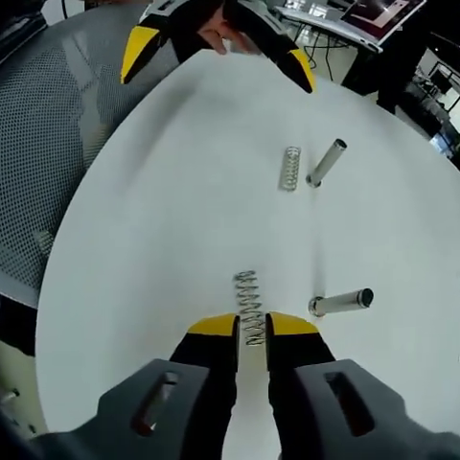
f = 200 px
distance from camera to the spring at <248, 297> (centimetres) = 14
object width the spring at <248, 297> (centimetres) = 2
